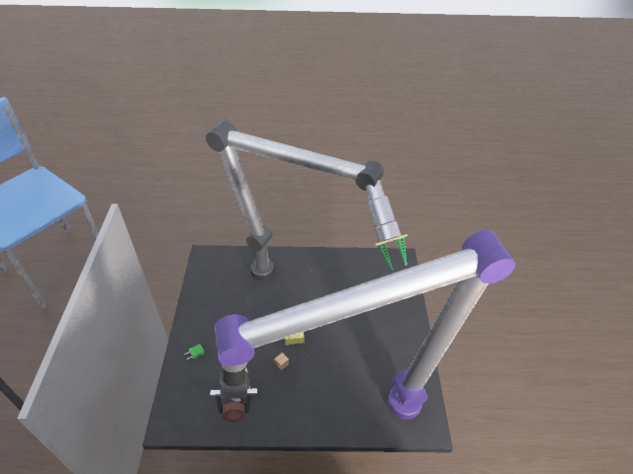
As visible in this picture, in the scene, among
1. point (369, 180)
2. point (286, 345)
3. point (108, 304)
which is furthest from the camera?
point (108, 304)

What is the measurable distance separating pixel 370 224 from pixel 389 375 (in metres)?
1.525

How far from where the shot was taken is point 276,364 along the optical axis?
144.8 centimetres

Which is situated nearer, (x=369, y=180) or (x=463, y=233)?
(x=369, y=180)

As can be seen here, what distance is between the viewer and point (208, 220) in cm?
287.0

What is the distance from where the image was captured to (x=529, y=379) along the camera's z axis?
219.7 centimetres

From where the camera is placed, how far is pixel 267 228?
5.134 ft

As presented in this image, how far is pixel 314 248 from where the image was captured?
1.785m

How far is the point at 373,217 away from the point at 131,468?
135.4 centimetres

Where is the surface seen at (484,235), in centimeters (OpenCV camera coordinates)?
(32.6, -0.3, 93.4)

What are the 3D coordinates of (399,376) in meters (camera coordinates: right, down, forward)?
(0.224, 0.379, 1.301)

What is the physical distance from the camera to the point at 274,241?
108.79 inches

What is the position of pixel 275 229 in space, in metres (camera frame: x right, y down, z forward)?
(-0.242, -0.044, 2.830)

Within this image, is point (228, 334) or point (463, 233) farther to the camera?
point (463, 233)

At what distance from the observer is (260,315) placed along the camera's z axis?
1573mm

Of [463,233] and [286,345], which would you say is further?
[463,233]

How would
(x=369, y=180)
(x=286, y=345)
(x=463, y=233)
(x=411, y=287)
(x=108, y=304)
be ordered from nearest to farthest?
1. (x=411, y=287)
2. (x=369, y=180)
3. (x=286, y=345)
4. (x=108, y=304)
5. (x=463, y=233)

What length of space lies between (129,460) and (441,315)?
138.7 cm

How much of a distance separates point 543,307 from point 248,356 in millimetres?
1994

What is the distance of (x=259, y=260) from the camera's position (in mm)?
1618

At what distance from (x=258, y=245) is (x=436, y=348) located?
0.670m

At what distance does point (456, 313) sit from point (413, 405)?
39.6 centimetres

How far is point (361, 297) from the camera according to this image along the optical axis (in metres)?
0.940
